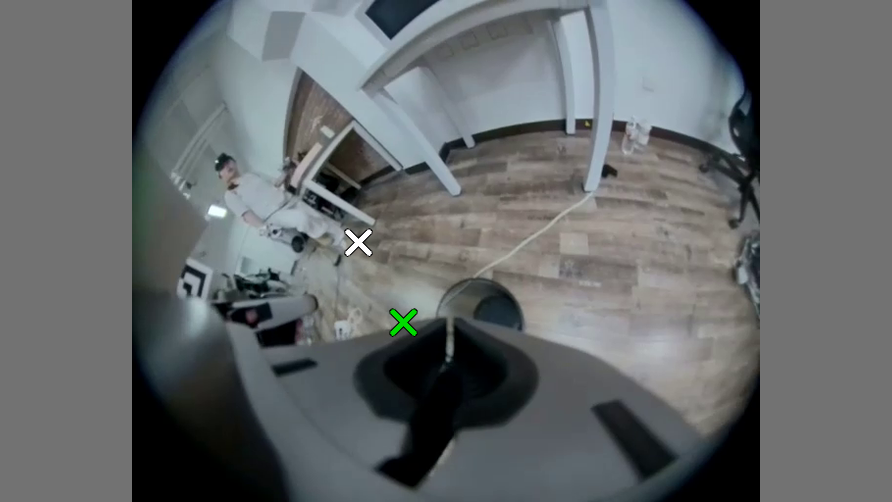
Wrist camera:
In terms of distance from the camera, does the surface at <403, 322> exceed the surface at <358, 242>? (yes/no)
no

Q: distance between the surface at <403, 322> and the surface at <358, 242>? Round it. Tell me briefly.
roughly 1.08 meters

